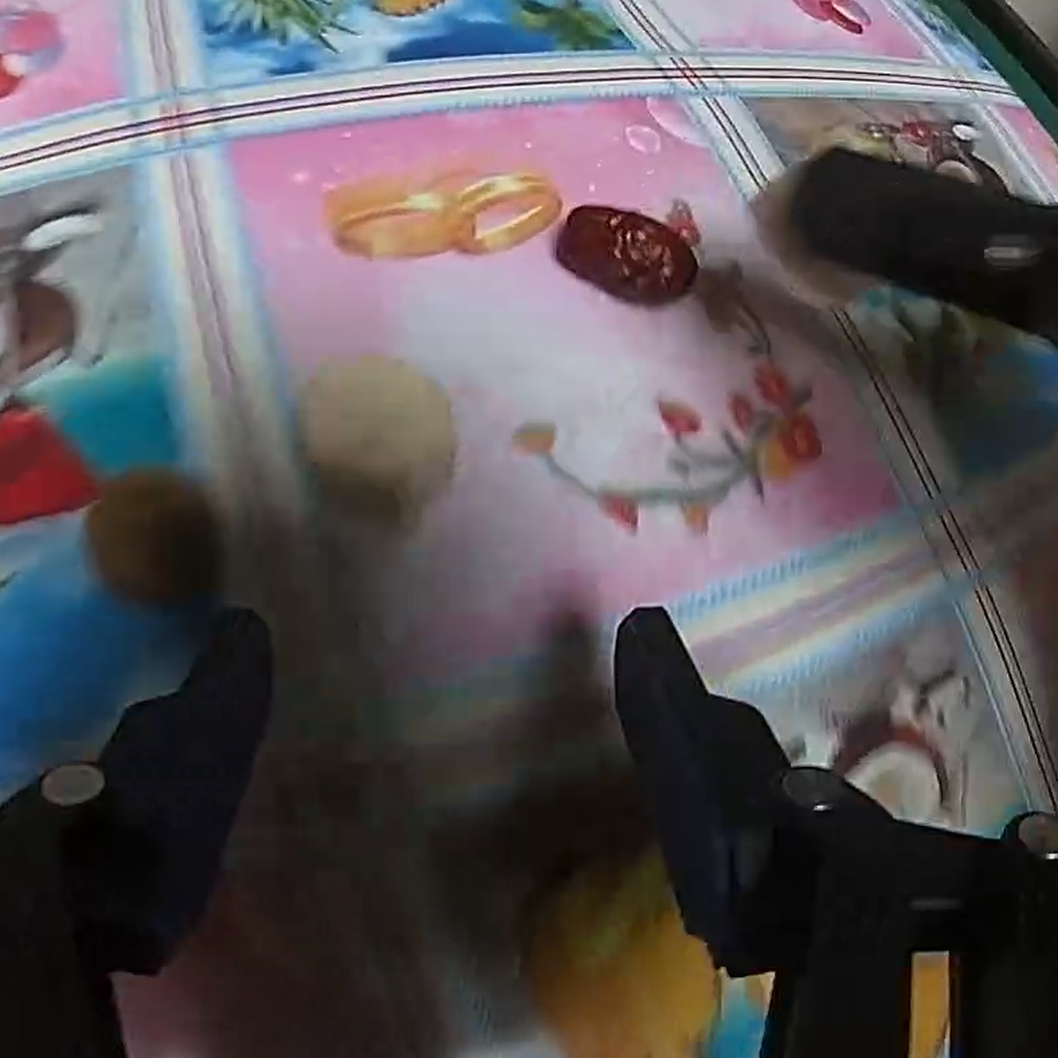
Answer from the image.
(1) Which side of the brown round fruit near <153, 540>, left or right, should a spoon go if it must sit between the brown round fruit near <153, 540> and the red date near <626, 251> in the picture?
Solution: right
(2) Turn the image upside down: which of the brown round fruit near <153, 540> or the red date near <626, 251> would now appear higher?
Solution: the brown round fruit
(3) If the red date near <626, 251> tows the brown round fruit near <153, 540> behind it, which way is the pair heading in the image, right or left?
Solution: right
